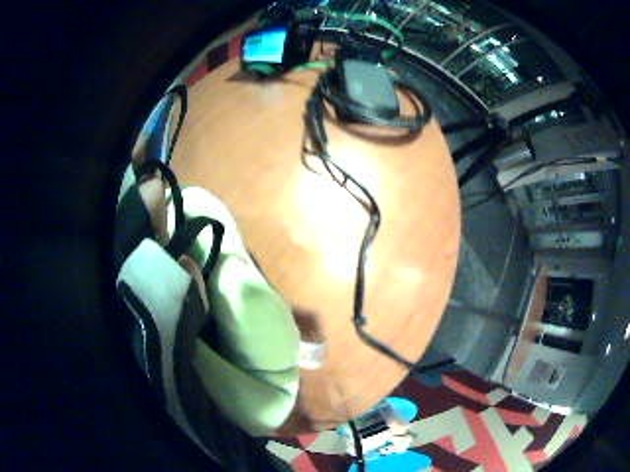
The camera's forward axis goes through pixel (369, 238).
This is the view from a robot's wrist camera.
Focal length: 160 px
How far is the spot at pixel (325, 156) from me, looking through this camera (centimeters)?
13.3

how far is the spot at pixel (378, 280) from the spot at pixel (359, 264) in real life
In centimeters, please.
2.7

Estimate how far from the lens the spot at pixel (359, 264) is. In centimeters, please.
14.6

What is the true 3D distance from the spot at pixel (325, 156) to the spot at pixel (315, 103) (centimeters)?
7.1

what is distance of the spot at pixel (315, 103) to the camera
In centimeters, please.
12.6

